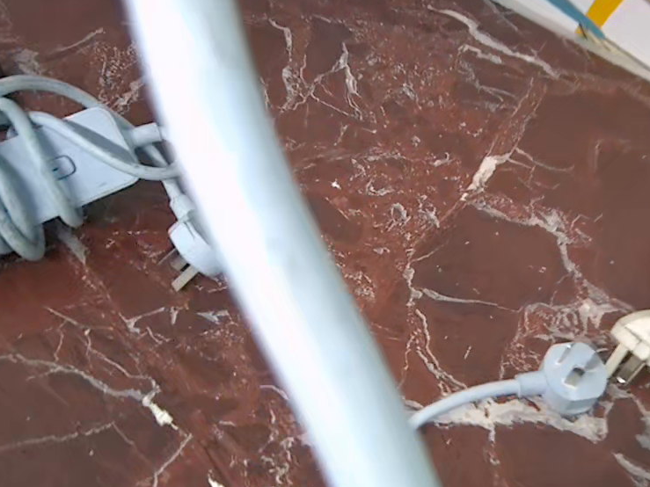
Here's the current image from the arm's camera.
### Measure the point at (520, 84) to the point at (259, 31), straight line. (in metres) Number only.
0.215

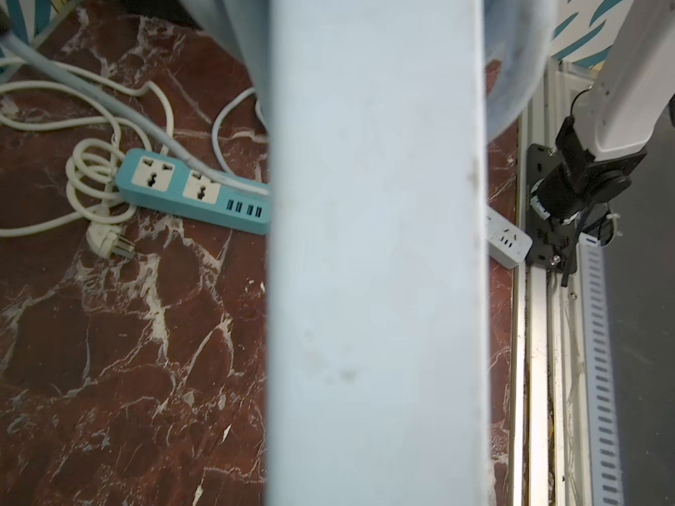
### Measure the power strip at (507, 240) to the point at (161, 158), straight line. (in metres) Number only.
0.428

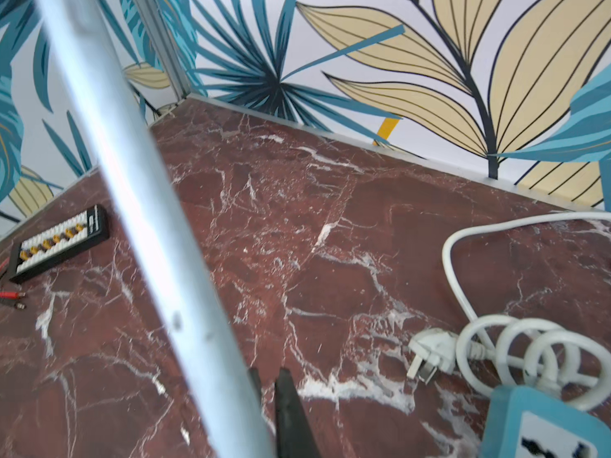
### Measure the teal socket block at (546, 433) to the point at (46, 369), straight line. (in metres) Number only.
0.452

